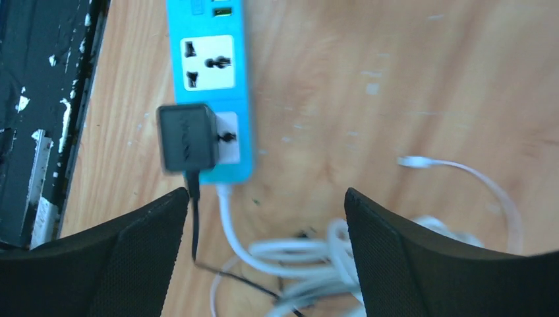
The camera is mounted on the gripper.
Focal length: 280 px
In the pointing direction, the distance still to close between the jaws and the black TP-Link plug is 0.018 metres.
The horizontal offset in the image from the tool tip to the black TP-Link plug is 0.038 metres left.
